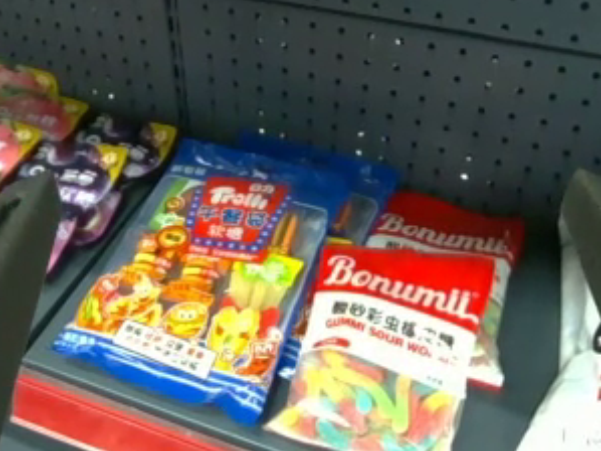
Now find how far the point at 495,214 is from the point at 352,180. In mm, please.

I'd say 137 millimetres.

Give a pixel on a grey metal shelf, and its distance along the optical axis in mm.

531,339, 518 millimetres

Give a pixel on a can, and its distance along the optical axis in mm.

I don't see any can in this image.

